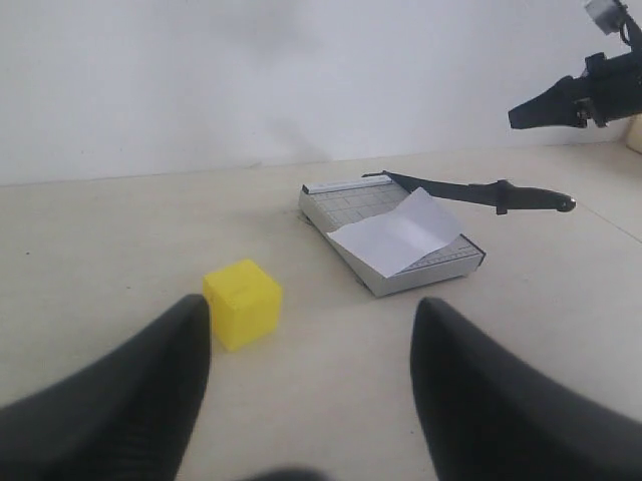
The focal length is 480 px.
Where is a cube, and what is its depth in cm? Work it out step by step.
Pixel: (242, 304)
Endpoints: (229, 266), (259, 339)
Size in the image = sqrt((259 - 229)**2 + (339 - 266)**2) = 79 px
Real size ~ 8.7 cm
Depth = focal length * real size / size in the image = 480 * 8.7 / 79 = 52.9 cm
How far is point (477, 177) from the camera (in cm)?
98.3
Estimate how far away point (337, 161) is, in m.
0.939
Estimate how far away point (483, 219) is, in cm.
84.0
